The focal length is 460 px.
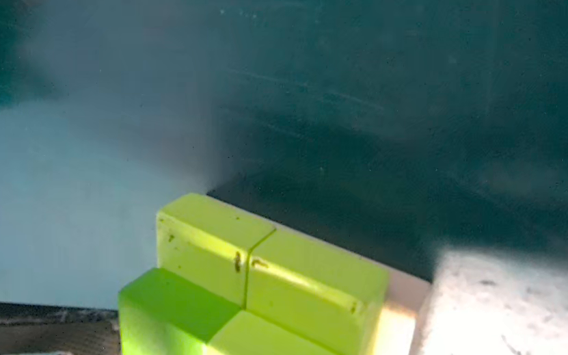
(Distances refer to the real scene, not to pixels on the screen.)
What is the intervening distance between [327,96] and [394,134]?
19 millimetres

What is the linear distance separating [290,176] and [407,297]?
43 mm

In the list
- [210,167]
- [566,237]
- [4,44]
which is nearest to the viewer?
[566,237]

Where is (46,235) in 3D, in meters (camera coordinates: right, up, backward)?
(-0.113, -0.025, -0.211)

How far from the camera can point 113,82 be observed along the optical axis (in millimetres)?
158

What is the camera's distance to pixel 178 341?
0.353 feet

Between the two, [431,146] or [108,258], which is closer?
[431,146]

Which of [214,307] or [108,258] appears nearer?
[214,307]

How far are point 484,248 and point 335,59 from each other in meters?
0.055

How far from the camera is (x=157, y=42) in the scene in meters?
0.143

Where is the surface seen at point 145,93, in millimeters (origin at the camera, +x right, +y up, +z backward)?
(-47, 26, -151)

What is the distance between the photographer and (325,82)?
118 millimetres

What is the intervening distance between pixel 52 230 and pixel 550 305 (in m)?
0.194

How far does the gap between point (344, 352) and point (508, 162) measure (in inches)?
2.06

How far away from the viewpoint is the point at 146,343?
114 mm

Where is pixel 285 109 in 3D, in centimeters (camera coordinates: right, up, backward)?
(0.0, 1.7, -12.6)

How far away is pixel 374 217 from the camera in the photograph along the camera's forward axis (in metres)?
0.122

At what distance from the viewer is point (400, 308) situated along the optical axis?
4.34 inches

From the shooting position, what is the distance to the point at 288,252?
11.1cm

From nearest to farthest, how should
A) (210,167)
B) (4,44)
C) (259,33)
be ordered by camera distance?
(259,33)
(210,167)
(4,44)

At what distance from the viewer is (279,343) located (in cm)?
10.5

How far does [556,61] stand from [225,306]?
86 millimetres

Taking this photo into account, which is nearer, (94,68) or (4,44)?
(94,68)
